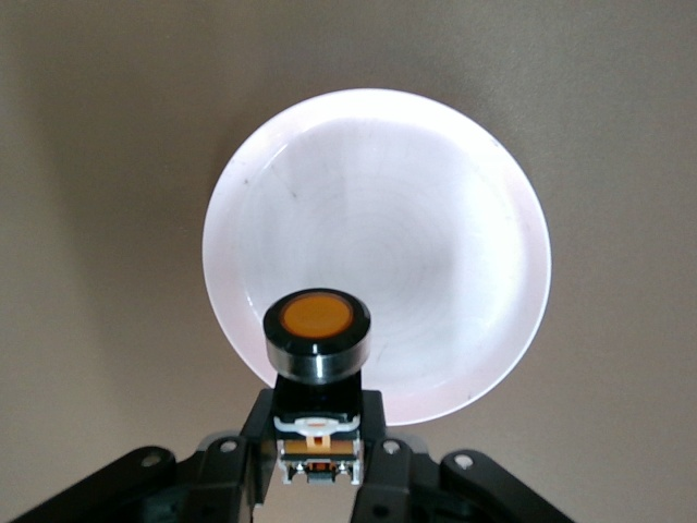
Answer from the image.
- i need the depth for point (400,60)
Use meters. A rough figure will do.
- 0.21 meters.
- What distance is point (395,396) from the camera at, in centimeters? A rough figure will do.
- 25 centimeters.
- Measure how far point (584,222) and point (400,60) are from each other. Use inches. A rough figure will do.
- 5 inches.
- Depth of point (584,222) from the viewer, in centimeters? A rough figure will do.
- 21 centimeters.
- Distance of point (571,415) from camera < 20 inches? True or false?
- True.
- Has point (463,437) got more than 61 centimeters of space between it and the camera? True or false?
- False.
